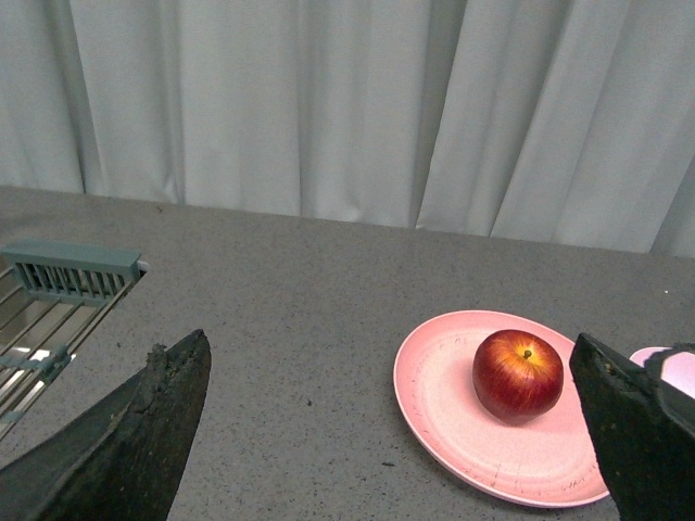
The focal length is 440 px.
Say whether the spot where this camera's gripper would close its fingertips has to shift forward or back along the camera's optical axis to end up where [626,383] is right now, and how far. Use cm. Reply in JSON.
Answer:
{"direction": "back", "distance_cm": 2.1}

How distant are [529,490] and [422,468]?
0.293 feet

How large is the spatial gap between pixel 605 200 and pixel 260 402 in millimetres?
601

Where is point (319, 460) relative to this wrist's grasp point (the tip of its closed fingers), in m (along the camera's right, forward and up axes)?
(-0.034, 0.276, -0.152)

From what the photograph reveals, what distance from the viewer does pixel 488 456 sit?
38.5 centimetres

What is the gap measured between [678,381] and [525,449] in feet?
0.674

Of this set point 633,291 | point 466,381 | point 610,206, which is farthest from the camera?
point 610,206

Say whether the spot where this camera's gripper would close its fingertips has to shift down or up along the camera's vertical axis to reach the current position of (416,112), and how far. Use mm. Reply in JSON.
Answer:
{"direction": "up", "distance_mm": 247}

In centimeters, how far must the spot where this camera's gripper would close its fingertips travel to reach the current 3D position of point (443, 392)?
36.7

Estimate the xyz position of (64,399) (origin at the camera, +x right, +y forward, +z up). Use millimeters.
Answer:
(-277, 422, -131)

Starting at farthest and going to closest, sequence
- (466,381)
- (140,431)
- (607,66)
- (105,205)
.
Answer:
(105,205)
(607,66)
(466,381)
(140,431)

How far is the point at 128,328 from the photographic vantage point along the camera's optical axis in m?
0.508

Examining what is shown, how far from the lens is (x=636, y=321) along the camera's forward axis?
1.858ft

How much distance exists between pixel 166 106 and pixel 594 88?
640 millimetres

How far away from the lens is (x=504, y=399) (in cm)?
38.5

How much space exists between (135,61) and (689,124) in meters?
0.805

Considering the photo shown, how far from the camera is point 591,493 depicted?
35.0 cm

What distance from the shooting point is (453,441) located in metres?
0.395

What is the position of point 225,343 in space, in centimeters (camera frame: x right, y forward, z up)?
(-13.8, 49.3, -8.7)

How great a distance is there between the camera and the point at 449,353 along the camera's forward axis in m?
0.481

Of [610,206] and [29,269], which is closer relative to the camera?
[29,269]

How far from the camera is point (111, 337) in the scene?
1.626ft

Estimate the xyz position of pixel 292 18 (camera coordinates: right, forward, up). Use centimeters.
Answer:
(-7.5, 59.3, 34.2)

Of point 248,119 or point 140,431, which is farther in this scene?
point 248,119

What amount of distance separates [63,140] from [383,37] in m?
0.574

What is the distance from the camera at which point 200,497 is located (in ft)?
1.135

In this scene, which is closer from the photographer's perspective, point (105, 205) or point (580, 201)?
point (580, 201)
